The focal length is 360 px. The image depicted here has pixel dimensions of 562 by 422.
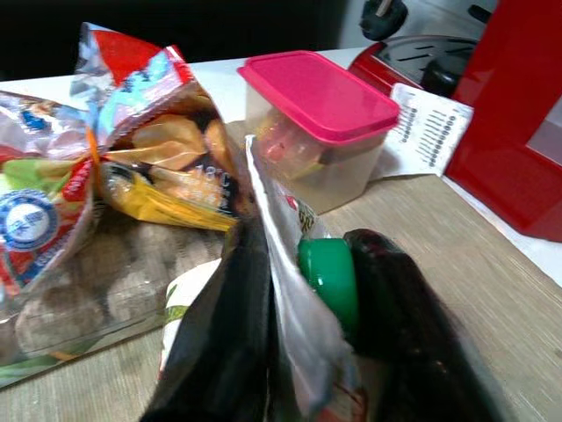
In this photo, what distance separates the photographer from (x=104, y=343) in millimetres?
138

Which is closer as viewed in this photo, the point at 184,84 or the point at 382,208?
the point at 184,84

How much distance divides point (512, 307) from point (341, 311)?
0.537 feet

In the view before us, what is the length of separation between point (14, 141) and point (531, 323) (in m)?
0.246

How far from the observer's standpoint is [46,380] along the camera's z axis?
12.8cm

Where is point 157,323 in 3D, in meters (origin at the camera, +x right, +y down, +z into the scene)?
(-0.051, 0.048, 0.147)

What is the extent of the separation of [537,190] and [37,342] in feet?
0.864

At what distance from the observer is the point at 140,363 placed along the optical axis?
137 mm

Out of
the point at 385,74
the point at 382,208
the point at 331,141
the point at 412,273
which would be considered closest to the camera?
the point at 412,273

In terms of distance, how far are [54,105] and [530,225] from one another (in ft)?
0.876

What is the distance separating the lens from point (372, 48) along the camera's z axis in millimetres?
348

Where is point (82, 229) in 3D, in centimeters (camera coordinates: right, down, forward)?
(-7.3, 0.8, 13.1)

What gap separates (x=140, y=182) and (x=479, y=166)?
217 millimetres

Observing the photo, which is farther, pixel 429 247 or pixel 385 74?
pixel 385 74

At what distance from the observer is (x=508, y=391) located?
155 mm

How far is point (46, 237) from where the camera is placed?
12.1 centimetres

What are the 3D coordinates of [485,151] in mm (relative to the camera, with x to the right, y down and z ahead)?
(135, -36, 234)

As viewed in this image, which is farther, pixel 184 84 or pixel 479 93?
pixel 479 93

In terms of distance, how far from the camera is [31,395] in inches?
4.89

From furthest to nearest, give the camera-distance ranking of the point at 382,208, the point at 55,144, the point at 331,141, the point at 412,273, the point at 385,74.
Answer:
1. the point at 385,74
2. the point at 382,208
3. the point at 331,141
4. the point at 55,144
5. the point at 412,273

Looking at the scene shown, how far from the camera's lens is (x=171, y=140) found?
0.464ft

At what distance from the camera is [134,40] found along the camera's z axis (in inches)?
5.97

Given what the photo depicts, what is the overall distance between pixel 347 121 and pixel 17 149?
142 mm
